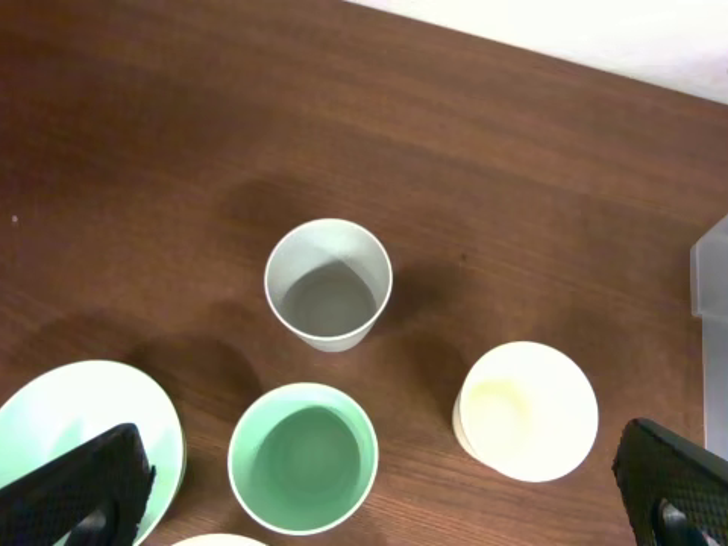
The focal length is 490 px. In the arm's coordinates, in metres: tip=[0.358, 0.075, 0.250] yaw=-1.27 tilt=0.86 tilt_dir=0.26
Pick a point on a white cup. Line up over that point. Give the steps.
White cup: at (527, 411)
Spot straight below the gripper: (368, 470)
Error right in the image ≈ 0.112 m
Error up in the image ≈ 0.041 m
Image right, in the arm's axes = (cos(yaw), sin(yaw)) = (cos(-1.27), sin(-1.27)) = (0.296, -0.955)
Image up, in the arm's axes = (-sin(yaw), cos(yaw)) = (0.955, 0.296)
Move = error right · image right + error up · image up = 0.112 · (0.296, -0.955) + 0.041 · (0.955, 0.296) = (0.072, -0.095) m
Target = tip + move = (0.358, 0.075) + (0.072, -0.095) = (0.430, -0.020) m
Distance to move = √(0.072² + (-0.095)²) = 0.119 m
Lined up to begin with (within 0.02 m)? 0.119 ≥ 0.02, so no
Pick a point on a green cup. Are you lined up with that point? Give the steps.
Green cup: at (304, 449)
Spot straight below the gripper: (368, 470)
Error right in the image ≈ -0.043 m
Error up in the image ≈ 0.014 m
Image right, in the arm's axes = (cos(yaw), sin(yaw)) = (cos(-1.27), sin(-1.27)) = (0.296, -0.955)
Image up, in the arm's axes = (-sin(yaw), cos(yaw)) = (0.955, 0.296)
Move = error right · image right + error up · image up = -0.043 · (0.296, -0.955) + 0.014 · (0.955, 0.296) = (0.001, 0.045) m
Target = tip + move = (0.358, 0.075) + (0.001, 0.045) = (0.359, 0.120) m
Distance to move = √(0.001² + 0.045²) = 0.045 m
Lined up (within 0.02 m)? 0.045 ≥ 0.02, so no
